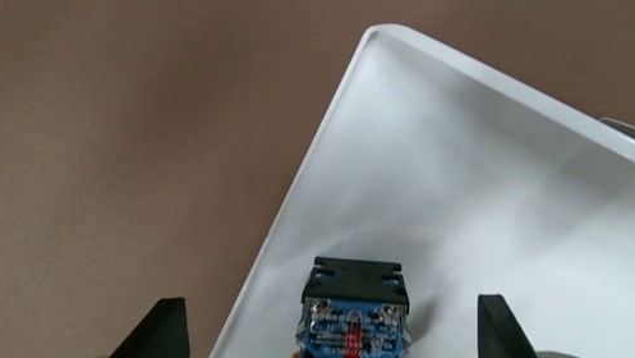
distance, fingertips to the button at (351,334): 0.012 m
